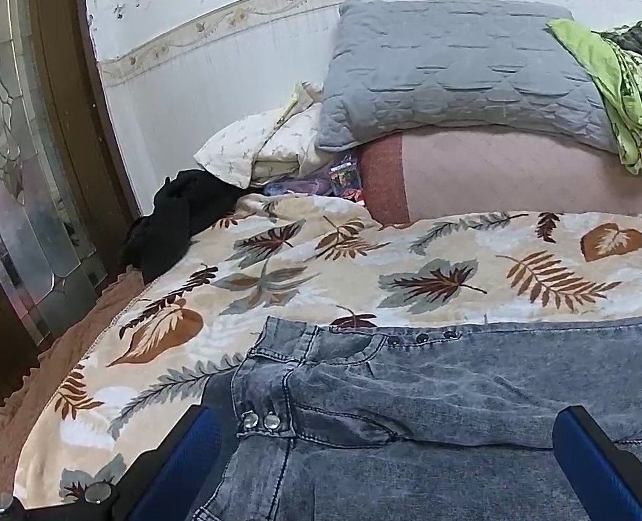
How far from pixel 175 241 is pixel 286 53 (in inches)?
23.31

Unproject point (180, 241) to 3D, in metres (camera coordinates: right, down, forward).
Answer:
(-0.306, -0.045, 0.812)

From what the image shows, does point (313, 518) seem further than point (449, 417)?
No

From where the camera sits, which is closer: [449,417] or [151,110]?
[449,417]

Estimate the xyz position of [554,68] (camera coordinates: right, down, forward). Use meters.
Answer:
(0.423, -0.383, 0.586)

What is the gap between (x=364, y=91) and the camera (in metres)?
0.719

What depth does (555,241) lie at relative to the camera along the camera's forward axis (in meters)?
0.578

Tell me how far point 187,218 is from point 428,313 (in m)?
0.584

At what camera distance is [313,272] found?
2.111 ft

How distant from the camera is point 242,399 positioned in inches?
14.63

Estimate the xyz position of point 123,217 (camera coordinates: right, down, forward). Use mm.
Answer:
(-695, -159, 1244)

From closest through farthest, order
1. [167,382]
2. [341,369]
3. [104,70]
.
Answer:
[341,369] < [167,382] < [104,70]

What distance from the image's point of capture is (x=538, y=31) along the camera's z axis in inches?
24.76

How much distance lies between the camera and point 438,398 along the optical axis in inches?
12.36

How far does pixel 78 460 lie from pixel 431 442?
0.416 meters

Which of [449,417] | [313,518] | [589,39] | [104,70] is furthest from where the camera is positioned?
[104,70]

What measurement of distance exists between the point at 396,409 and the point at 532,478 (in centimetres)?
13.2

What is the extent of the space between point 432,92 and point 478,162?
163 mm

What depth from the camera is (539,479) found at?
24.3cm

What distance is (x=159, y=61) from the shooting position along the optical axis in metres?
1.096

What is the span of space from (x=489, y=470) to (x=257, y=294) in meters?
0.435

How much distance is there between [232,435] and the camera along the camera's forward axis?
352mm

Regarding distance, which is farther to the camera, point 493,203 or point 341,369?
point 493,203
